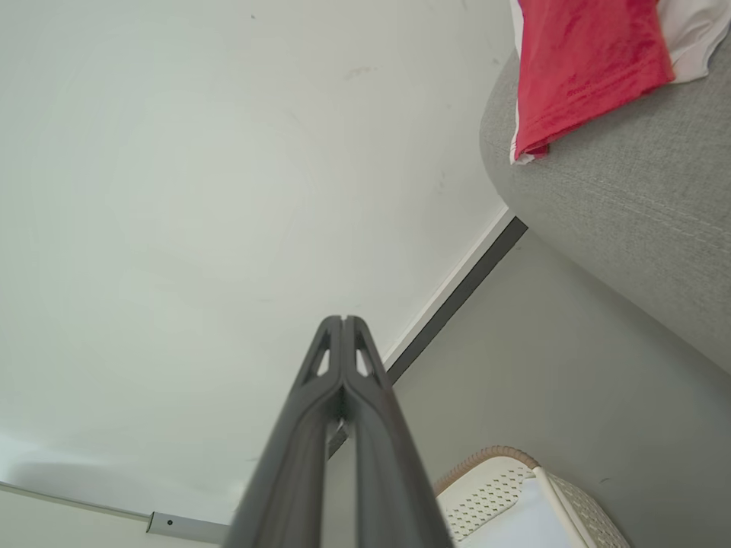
Given pixel <719, 383> and the clothing @ <581, 64>, return the one farther from the camera. Reply in plain English.
=> It would be pixel <719, 383>.
Camera-wise, pixel <617, 135> or pixel <502, 43>, which is closer? Reply in plain English.
=> Pixel <617, 135>, it seems.
Can you estimate how far pixel <617, 135> is from the clothing @ <581, 64>? Reply in plain English.
=> Roughly 4.6 centimetres in a straight line.
i need the depth for pixel <82, 85>
Reply in plain English.
=> 51.8 centimetres, roughly.
Pixel <480, 309> nearer to the lens than pixel <12, 133>?
=> No.
If I'm looking through this camera, how far away is pixel <172, 300>? Reply in plain English.
=> Estimated at 69.2 centimetres.
